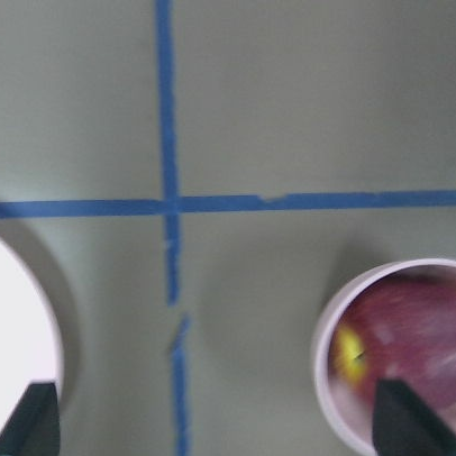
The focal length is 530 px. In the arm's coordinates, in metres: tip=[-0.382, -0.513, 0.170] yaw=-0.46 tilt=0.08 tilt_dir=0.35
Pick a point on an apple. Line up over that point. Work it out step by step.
Apple: pixel (410, 328)
Going straight down, the gripper lands at: (187, 287)
Gap right in the image ≈ 0.121 m
Gap up in the image ≈ -0.016 m
Image right, in the arm's axes = (cos(yaw), sin(yaw)) = (cos(-0.46), sin(-0.46)) = (0.896, -0.444)
Image up, in the arm's axes = (-sin(yaw), cos(yaw)) = (0.444, 0.896)
Move = gap right × image right + gap up × image up = 0.121 × (0.896, -0.444) + (-0.016) × (0.444, 0.896) = (0.101, -0.068) m
Goal = tip + move = (-0.382, -0.513) + (0.101, -0.068) = (-0.281, -0.581) m
Distance to move = √(0.101² + (-0.068)²) = 0.122 m
Lined up to begin with (within 0.02 m)? 0.122 ≥ 0.02, so no
